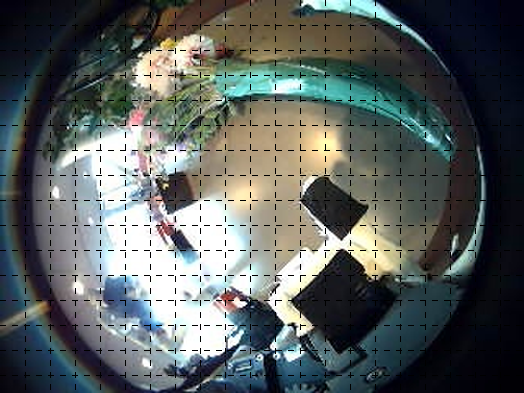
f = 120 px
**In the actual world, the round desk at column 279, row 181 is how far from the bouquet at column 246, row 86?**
0.121 meters

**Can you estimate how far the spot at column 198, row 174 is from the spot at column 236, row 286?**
0.435 meters

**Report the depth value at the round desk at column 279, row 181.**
0.163 meters

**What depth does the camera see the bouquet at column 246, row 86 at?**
0.106 meters

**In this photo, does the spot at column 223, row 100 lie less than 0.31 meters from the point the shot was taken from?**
Yes

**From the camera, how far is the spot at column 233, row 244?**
0.293 meters

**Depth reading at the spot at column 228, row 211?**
0.256 meters

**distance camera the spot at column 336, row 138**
0.107 meters

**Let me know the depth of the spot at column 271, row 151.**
0.156 meters

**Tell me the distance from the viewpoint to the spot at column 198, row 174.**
0.282 meters

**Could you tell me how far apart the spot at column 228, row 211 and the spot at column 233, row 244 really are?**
0.096 meters

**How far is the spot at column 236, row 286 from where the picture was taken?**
0.413 meters

